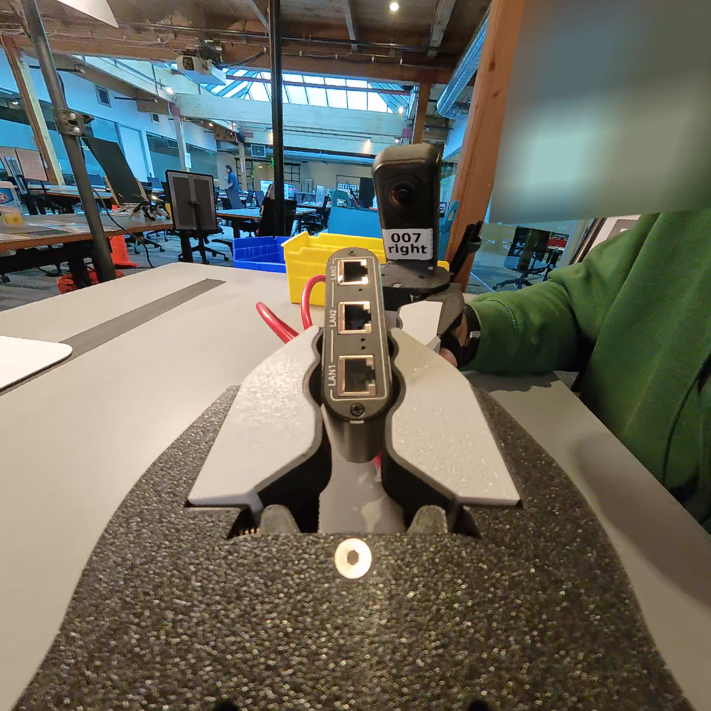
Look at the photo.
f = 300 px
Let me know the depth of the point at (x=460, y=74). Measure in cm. 399.9
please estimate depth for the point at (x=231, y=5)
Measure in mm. 4223
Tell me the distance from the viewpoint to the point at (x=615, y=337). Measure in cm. 29.3
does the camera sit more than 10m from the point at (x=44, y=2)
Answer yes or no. No.
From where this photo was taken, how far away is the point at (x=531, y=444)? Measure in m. 0.074
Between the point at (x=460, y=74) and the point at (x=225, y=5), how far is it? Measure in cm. 346.8
